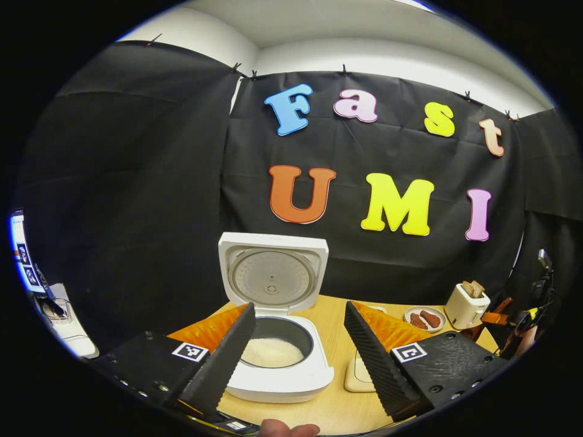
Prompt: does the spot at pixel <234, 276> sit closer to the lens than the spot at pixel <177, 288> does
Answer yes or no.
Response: yes

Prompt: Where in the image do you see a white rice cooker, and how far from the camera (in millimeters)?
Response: <275, 364>, 322 mm

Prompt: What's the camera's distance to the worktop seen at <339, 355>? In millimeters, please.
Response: Approximately 399 mm.

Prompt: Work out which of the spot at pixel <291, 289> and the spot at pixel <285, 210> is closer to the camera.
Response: Looks like the spot at pixel <291, 289>.

